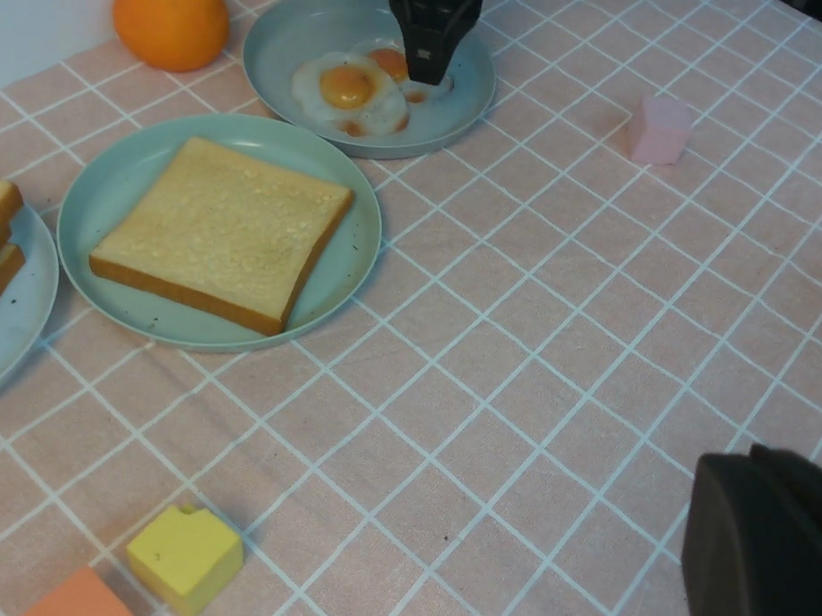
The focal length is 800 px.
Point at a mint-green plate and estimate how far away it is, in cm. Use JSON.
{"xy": [113, 182], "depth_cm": 51.3}
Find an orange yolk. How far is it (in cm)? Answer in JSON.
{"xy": [344, 81], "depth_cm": 58.9}
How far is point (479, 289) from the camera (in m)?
0.510
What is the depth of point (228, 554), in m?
0.361
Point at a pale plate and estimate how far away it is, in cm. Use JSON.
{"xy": [11, 329], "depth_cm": 44.7}
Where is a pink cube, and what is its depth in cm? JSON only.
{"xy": [657, 128], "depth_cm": 57.6}
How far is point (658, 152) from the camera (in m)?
0.593
